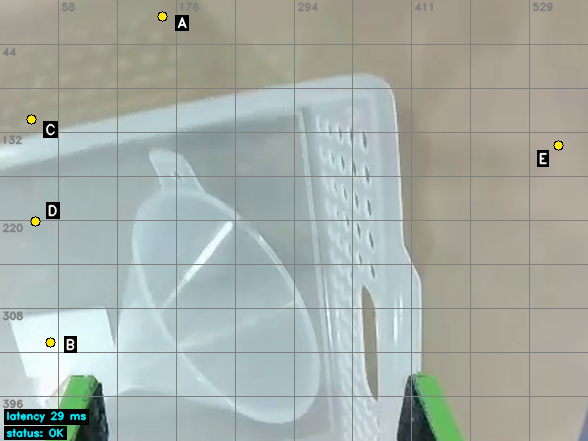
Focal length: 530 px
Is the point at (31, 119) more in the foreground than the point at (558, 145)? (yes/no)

Yes.

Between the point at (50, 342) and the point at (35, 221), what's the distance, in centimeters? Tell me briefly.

Close to 6.5 centimeters.

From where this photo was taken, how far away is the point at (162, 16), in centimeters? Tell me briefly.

That's 21.1 centimeters.

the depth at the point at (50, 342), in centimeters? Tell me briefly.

24.2 centimeters, roughly.

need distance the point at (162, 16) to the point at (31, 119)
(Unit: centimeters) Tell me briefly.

~7.4 centimeters

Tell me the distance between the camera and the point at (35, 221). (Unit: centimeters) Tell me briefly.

The depth is 22.4 centimeters.

